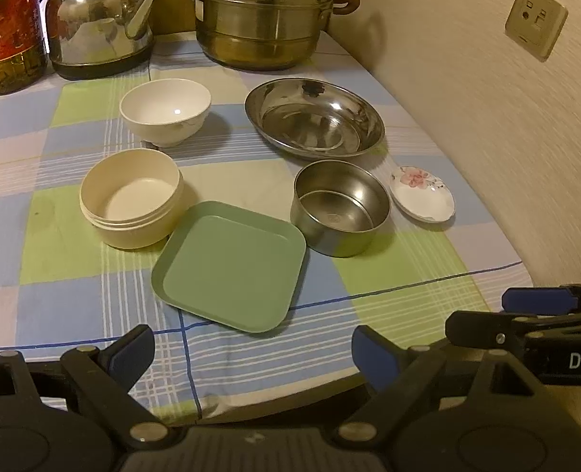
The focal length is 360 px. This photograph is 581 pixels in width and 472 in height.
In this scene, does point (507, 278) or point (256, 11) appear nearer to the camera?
point (507, 278)

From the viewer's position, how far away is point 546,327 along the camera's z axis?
0.414 feet

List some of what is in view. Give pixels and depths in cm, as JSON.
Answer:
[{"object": "white bowl", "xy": [166, 112], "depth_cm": 47.1}, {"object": "checked cloth", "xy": [0, 247], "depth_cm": 32.1}, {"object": "wide steel dish", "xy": [314, 118], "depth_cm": 55.2}, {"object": "pale textured wall", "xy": [549, 170], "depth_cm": 39.0}, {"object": "flowered saucer", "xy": [421, 191], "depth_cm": 49.3}, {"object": "steel bowl", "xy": [339, 208], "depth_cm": 44.5}]

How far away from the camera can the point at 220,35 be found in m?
0.581

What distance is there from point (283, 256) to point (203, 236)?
9.0 cm

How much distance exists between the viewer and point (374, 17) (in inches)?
26.32

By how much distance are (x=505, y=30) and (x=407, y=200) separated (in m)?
0.311

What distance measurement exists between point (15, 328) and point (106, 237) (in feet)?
0.470

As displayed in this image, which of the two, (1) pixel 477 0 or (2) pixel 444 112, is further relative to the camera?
(2) pixel 444 112

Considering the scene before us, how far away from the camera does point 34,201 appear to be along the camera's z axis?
372 mm

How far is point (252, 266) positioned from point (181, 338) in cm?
10.6

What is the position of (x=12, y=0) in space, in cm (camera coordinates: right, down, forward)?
(-48.0, -43.3, 37.8)

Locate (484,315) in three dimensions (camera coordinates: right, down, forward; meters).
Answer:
(0.100, 0.039, 0.158)

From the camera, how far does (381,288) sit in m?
0.383

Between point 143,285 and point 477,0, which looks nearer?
point 143,285

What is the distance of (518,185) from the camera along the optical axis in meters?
0.448

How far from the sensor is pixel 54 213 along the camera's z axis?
36.8 centimetres

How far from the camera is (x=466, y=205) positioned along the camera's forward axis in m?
0.502
